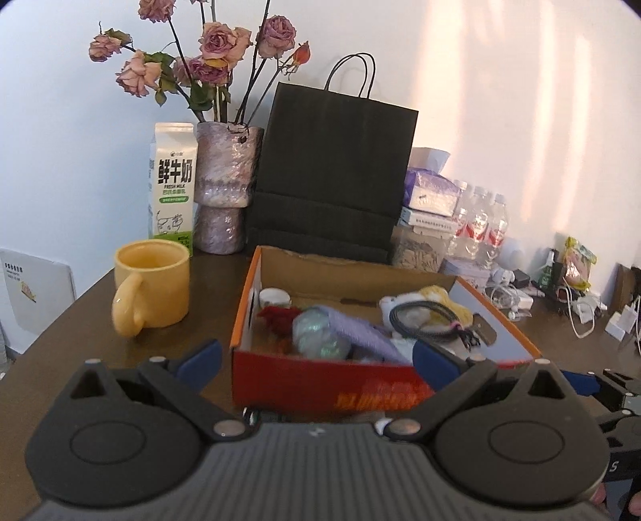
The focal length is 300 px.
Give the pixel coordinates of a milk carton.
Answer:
(172, 188)

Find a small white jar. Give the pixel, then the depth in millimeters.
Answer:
(274,297), 399 millimeters

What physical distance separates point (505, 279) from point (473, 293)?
34.7cm

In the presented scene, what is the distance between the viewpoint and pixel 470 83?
1.742 feet

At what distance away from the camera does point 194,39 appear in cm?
46.4

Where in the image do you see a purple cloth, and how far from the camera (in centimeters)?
(360, 335), 27.4 centimeters

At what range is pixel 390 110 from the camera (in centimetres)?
45.5

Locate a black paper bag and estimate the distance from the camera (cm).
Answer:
(332, 172), 49.8 cm

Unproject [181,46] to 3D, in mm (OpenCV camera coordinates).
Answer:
(-296, -479, 464)

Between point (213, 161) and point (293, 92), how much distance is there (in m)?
0.182

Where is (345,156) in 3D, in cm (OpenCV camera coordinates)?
(4.6, -19.2, 48.8)

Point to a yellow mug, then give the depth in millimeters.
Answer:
[153,292], 290 millimeters

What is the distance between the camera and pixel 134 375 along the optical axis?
7.9cm

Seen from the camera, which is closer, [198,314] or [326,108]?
[198,314]

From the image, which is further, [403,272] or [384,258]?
[384,258]

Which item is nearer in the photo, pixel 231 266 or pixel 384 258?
pixel 231 266

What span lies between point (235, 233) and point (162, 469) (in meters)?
0.533

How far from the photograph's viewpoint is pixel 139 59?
0.299 m

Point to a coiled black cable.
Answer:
(425, 320)

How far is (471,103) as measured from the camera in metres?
0.551

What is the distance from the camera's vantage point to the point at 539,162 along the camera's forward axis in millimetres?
605

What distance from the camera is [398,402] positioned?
24.8 cm

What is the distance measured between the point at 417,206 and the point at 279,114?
288mm
